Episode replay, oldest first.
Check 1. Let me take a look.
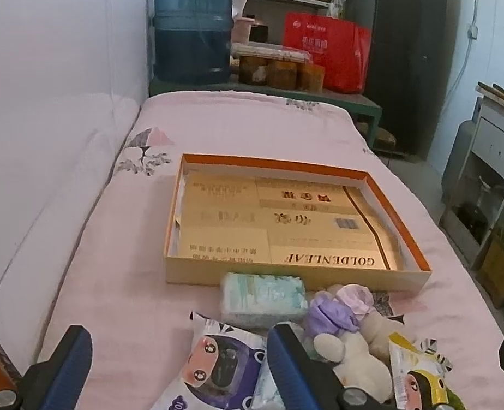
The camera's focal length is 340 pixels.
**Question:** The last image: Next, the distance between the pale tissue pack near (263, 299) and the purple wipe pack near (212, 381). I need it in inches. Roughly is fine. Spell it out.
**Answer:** three inches

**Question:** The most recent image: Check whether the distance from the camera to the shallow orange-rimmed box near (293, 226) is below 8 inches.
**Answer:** no

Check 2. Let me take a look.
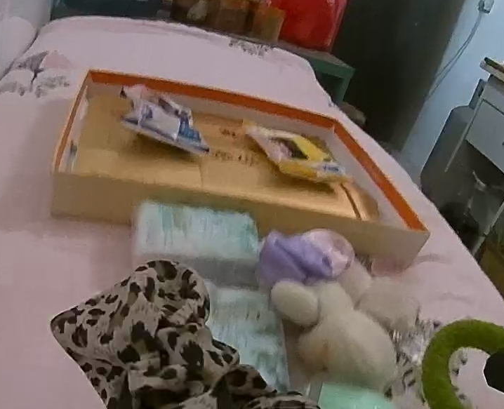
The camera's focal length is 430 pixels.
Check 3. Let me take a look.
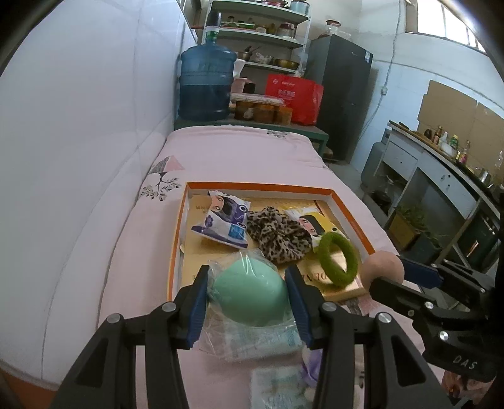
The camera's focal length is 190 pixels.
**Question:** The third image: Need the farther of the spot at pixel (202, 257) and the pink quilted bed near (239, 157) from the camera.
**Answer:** the pink quilted bed near (239, 157)

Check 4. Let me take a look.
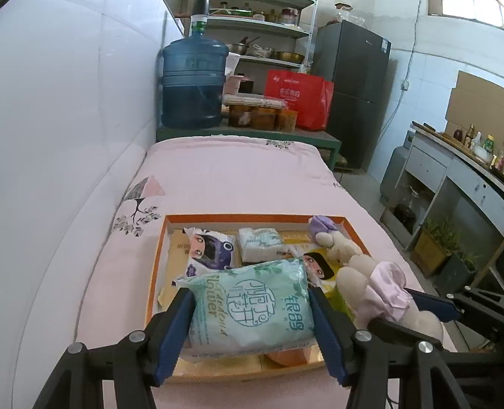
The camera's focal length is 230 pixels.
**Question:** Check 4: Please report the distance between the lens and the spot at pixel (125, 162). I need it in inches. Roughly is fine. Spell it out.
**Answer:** eighteen inches

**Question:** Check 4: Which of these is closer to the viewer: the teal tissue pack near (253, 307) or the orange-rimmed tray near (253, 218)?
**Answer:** the teal tissue pack

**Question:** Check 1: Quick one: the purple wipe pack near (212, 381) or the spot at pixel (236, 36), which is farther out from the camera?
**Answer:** the spot at pixel (236, 36)

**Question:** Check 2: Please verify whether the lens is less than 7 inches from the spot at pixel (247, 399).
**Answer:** yes

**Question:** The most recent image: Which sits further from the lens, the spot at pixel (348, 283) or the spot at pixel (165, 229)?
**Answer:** the spot at pixel (165, 229)

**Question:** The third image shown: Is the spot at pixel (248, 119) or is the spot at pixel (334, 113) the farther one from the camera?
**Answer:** the spot at pixel (334, 113)

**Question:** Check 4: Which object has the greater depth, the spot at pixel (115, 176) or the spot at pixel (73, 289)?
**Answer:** the spot at pixel (115, 176)

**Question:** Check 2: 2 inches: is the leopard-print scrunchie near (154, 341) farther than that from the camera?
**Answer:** yes

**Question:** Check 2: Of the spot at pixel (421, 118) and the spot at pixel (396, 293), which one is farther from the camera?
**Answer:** the spot at pixel (421, 118)

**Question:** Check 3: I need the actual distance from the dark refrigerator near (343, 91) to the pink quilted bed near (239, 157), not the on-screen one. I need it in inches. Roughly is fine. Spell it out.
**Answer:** seventy-three inches

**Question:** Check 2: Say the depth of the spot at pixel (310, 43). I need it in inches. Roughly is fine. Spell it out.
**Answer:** forty-nine inches

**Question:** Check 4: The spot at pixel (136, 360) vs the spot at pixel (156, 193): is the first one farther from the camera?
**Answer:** no

